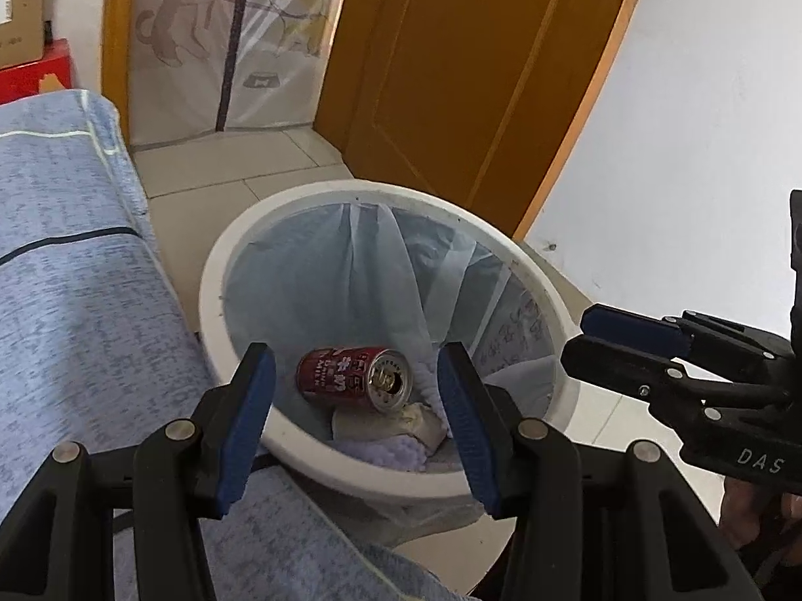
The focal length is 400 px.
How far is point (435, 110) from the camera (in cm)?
92.9
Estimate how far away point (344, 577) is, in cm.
11.6
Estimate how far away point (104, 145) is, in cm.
30.6
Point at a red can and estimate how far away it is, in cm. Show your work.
Location: (372, 377)
Endpoints: (350, 405), (359, 347)
Apparent size = sqrt((359 - 350)**2 + (405 - 347)**2) = 59 px
Physical size ~ 4.4 cm
Distance = focal length * physical size / apparent size = 400 * 4.4 / 59 = 29.8 cm
